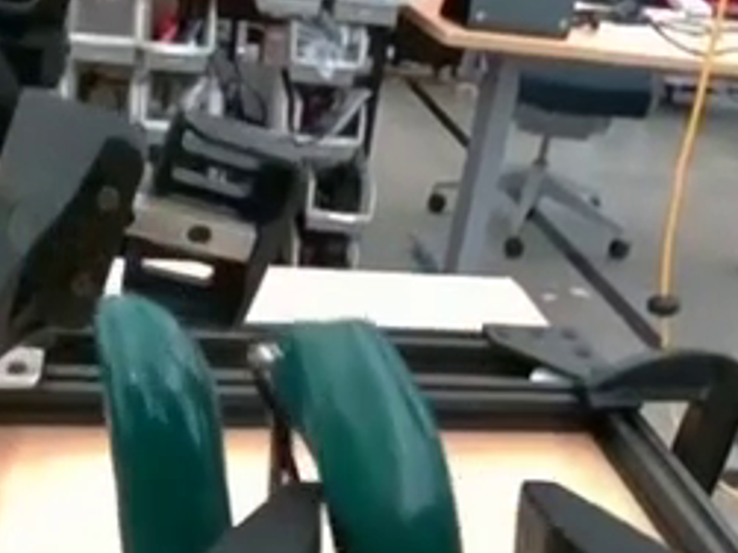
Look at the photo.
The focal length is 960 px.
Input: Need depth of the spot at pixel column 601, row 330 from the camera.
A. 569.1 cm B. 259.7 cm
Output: B
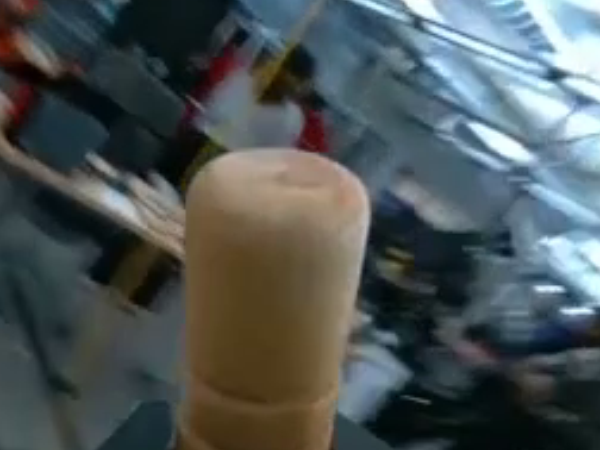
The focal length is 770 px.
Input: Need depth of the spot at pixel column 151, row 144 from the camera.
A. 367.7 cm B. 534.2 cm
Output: A
